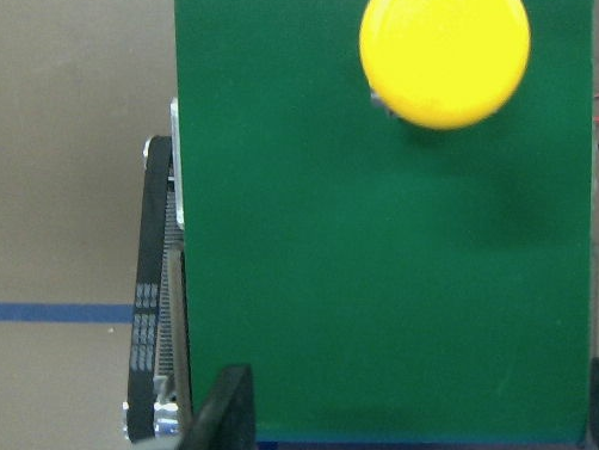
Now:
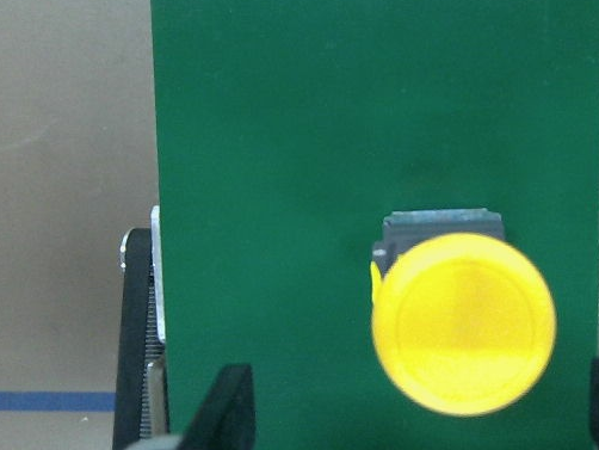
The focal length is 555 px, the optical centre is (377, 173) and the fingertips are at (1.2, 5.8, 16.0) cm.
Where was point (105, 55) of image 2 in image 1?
out of view
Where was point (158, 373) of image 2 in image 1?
[176, 253]
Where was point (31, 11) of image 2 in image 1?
out of view
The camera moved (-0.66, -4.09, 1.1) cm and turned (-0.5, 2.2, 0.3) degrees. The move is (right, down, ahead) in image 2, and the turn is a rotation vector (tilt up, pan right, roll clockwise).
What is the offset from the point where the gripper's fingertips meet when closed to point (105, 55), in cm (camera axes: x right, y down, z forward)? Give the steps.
Same point in image 1: out of view, so can't triangulate
Estimated depth ≈ 25.4 cm
Right of the camera = (x - centre x) * depth / focal length = (105 - 377) * 25.4 / 555 = -12.4 cm
Down from the camera = (y - centre y) * depth / focal length = (55 - 173) * 25.4 / 555 = -5.4 cm
Offset = (right, down, depth) - fingertips = (-12.4, -5.4, 25.4) - (1.2, 5.8, 16.0) = (-13.6, -11.2, 9.4) cm
Is that point where the fingertips would close? no
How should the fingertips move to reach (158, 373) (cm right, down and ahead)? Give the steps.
Same point in image 1: (176, 253)
Lens distortion: small
Corrected for the turn = (176, 253) rotated by (0.5, -2.2, -0.3) degrees = (152, 250)
Disparity in y = 250 - 373 = -123 px
Pixels from centre = 250 - 173 = 77 px
Depth = (focal length * move down - pixels from centre * move ahead) / disparity = (555 * (-4.09) - 77 * 1.1) / (-123) = (-2269.95 - 84.7) / (-123) = -2354.65 / (-123) = 19.1 cm
Right of the camera = (x - centre x) * depth / focal length = (158 - 377) * 19.1 / 555 = -7.5 cm
Down from the camera = (y - centre y) * depth / focal length = (373 - 173) * 19.1 / 555 = 6.9 cm
Offset = (right, down, depth) - fingertips = (-7.5, 6.9, 19.1) - (1.2, 5.8, 16.0) = (-8.7, 1.1, 3.1) cm
Is that point where the fingertips would close? no
